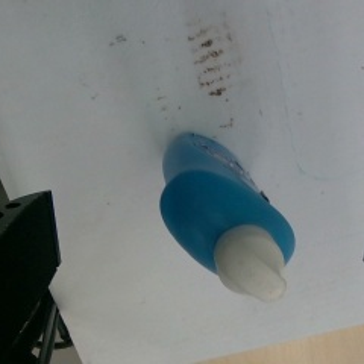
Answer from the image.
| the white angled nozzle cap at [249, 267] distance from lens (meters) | 0.152 |
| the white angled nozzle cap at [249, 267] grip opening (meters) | 0.032 |
